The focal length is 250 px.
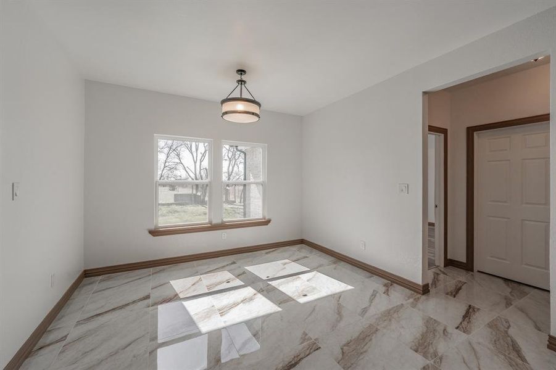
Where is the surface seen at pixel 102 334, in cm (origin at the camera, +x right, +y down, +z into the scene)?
(-151, 128, 213)

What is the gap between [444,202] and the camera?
148 inches

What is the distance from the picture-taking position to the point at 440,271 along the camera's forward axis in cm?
363

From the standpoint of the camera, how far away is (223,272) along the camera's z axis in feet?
11.6

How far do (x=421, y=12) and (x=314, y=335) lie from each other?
9.23 feet

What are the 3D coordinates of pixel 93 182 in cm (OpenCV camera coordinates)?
(-253, -4, 340)

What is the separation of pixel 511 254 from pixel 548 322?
1203 millimetres

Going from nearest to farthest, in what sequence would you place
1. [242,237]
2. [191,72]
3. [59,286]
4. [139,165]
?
[59,286]
[191,72]
[139,165]
[242,237]

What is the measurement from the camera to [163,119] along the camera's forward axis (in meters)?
3.83

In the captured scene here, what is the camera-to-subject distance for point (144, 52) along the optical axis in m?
2.65

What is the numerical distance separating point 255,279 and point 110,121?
118 inches

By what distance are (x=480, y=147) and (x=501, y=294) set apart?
1.98 m

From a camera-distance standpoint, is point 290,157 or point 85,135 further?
point 290,157

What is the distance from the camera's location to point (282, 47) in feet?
8.32

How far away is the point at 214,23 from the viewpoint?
217 centimetres

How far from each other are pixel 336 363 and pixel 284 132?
155 inches

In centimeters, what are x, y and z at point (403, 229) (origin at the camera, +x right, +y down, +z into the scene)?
(158, 56, 310)

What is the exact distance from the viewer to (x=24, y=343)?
1.85m

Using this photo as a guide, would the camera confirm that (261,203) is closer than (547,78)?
No

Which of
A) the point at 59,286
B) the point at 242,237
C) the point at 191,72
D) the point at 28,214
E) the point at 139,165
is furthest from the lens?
the point at 242,237

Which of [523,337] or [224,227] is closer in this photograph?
[523,337]

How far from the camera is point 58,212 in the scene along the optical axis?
2.52 metres

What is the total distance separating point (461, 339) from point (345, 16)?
2.85m
